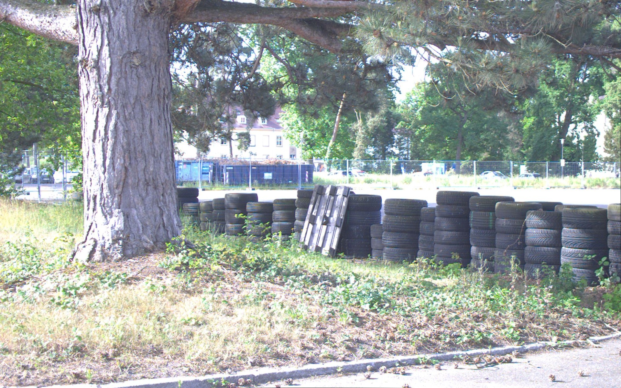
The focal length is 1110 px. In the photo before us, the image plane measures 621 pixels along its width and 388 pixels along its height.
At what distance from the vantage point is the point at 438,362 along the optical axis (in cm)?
833

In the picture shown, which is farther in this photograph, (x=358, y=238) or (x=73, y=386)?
(x=358, y=238)

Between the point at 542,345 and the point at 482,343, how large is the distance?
65 centimetres

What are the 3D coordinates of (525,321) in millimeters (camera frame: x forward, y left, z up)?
(9521, -1862, -1126)

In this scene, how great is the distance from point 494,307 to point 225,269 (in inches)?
99.5

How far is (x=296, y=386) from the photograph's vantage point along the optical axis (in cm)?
762

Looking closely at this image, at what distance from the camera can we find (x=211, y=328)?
28.0 feet

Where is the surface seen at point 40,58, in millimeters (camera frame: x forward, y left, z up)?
(26733, 6456, 3147)

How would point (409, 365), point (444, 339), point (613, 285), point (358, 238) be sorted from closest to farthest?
point (409, 365) < point (444, 339) < point (613, 285) < point (358, 238)

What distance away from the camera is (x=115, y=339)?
7.96 m

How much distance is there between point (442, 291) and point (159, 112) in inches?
133

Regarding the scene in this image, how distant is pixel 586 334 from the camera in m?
9.57

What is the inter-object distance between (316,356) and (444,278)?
5592 mm

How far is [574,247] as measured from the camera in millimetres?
13621

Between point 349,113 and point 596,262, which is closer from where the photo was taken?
point 596,262

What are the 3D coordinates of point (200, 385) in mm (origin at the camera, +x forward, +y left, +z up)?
(7313, 711, -1284)

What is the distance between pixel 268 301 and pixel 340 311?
2.11ft

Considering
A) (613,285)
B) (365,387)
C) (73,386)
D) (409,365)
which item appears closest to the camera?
(73,386)

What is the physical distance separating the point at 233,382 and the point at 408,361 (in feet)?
4.88

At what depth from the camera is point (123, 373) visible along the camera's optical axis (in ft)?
24.4

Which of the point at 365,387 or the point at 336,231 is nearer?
the point at 365,387

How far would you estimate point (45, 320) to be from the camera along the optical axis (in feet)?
27.9

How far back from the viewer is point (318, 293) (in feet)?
32.9
